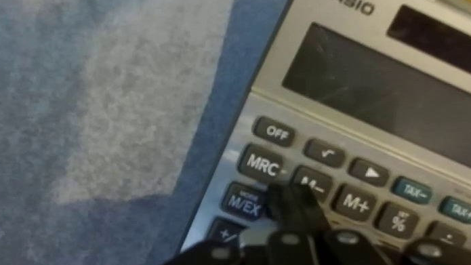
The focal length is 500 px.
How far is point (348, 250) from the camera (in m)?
0.122
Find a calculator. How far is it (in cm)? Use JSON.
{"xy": [415, 97], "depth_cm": 16.8}
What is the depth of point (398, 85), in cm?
16.7
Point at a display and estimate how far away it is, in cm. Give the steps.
Position in the image: (348, 76)
Edge pixels: (391, 133), (419, 70)
Apparent size = √((419 − 391)² + (133 − 70)²) = 69 px
Physical size ≈ 2.2 cm
Distance = focal length × physical size ÷ apparent size = 500 × 2.2 ÷ 69 = 15.9 cm
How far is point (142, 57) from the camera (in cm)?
17.8
